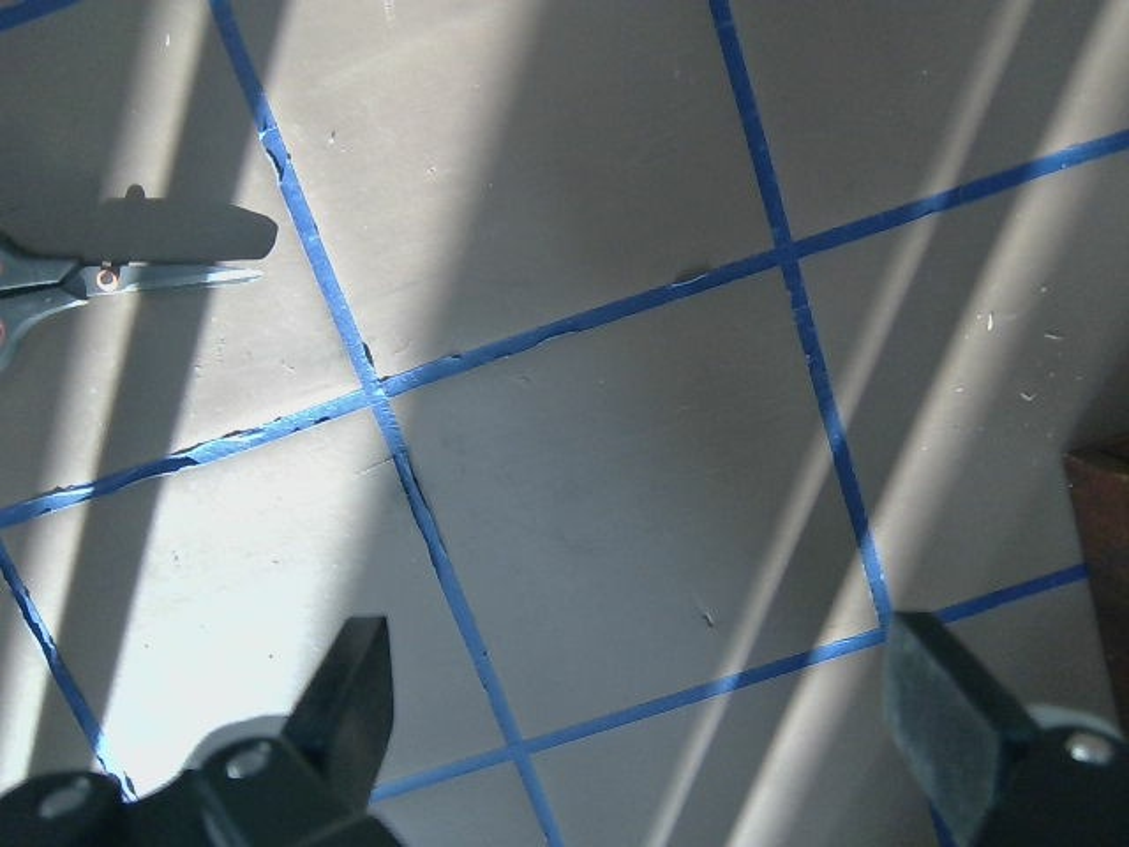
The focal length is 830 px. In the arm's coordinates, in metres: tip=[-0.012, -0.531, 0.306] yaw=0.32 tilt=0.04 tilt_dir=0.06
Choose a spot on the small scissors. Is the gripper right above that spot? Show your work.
Small scissors: at (41, 286)
Spot straight below the gripper: (591, 374)
Error right in the picture ≈ -0.285 m
Error up in the picture ≈ 0.055 m
Picture right, in the arm's axes = (cos(yaw), sin(yaw)) = (cos(0.32), sin(0.32)) = (0.949, 0.315)
Picture up, in the arm's axes = (-sin(yaw), cos(yaw)) = (-0.315, 0.949)
Move = error right · picture right + error up · picture up = -0.285 · (0.949, 0.315) + 0.055 · (-0.315, 0.949) = (-0.288, -0.038) m
Goal = tip + move = (-0.012, -0.531) + (-0.288, -0.038) = (-0.300, -0.569) m
Distance to move = √((-0.288)² + (-0.038)²) = 0.290 m
Lined up (within 0.02 m)? 0.290 ≥ 0.02, so no
